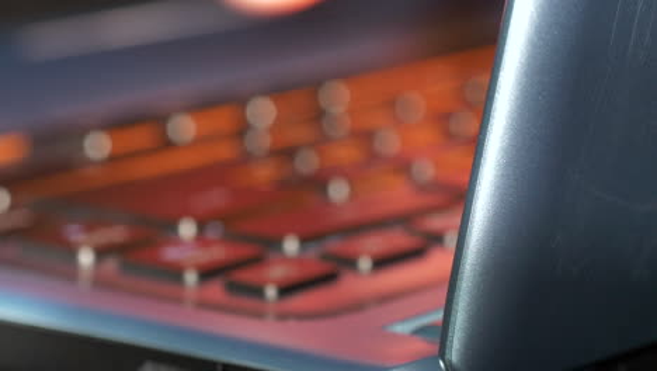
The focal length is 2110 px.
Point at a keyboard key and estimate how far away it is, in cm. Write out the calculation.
Location: (195, 191)
Edges: (75, 200), (291, 169)
Size in the image = sqrt((291 - 75)^2 + (200 - 169)^2) = 218 px
True size: about 3.4 cm
Depth = focal length * true size / size in the image = 2110 * 3.4 / 218 = 32.9 cm
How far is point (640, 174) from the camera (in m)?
0.257
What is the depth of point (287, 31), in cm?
41.1
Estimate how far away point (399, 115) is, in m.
0.377
